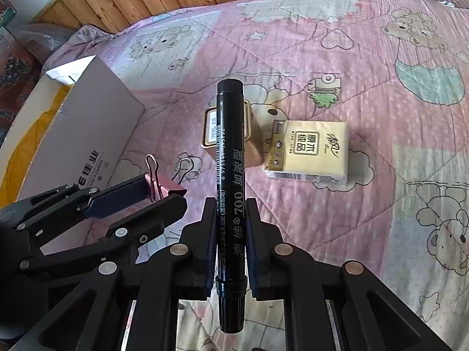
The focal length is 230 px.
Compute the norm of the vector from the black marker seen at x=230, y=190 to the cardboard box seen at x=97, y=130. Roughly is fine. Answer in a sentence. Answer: The 3D distance between the black marker and the cardboard box comes to 24 centimetres.
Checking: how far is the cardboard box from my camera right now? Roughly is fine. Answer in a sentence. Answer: From the lens, the cardboard box is about 27 centimetres away.
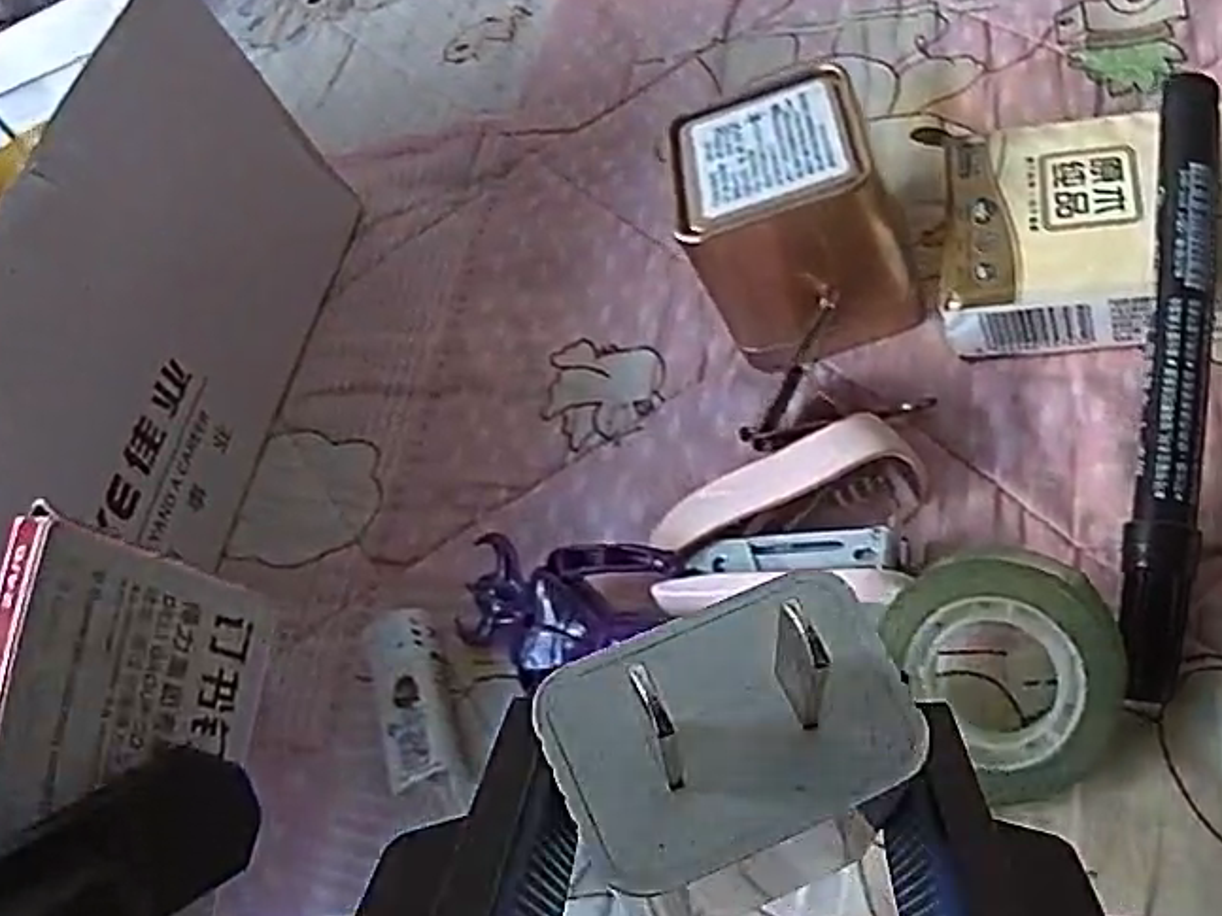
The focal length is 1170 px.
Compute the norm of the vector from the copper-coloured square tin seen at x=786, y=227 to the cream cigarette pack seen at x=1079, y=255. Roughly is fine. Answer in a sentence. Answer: The 3D distance between the copper-coloured square tin and the cream cigarette pack comes to 7 centimetres.
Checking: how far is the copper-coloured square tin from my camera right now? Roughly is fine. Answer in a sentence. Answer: From the lens, the copper-coloured square tin is about 25 centimetres away.
